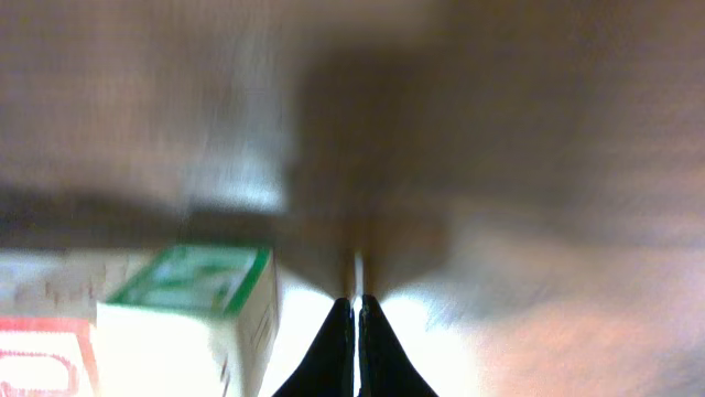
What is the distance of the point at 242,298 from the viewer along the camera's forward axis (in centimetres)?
8.0

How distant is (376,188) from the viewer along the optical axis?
0.088m

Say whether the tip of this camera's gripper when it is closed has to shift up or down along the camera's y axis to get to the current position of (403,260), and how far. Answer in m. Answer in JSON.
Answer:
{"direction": "up", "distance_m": 0.018}

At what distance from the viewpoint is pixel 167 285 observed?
3.32 inches

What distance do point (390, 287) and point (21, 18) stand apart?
0.356 feet

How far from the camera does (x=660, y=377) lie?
0.100 meters

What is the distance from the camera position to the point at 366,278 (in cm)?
9.6

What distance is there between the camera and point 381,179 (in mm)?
87

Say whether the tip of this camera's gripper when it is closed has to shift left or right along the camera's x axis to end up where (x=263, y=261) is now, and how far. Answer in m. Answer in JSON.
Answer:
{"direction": "left", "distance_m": 0.022}

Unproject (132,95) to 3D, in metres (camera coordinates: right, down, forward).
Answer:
(-0.051, -0.024, 0.084)

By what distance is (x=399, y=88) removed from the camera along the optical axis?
0.080m

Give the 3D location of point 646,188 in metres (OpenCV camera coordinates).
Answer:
(0.070, -0.002, 0.083)

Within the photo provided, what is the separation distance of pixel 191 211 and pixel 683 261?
4.94 inches

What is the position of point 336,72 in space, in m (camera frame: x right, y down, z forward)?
(-0.003, -0.028, 0.080)

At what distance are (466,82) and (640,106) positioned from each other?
3.8cm

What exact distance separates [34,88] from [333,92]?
7.2 centimetres

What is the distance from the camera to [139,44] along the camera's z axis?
0.264 feet

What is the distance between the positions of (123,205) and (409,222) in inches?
2.95

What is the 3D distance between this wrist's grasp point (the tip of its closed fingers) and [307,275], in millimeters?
18

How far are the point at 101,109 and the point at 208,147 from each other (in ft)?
0.089

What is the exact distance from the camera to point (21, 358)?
0.369 ft

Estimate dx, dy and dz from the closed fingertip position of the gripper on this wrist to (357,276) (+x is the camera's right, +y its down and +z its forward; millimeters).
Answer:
(2, -14, 1)
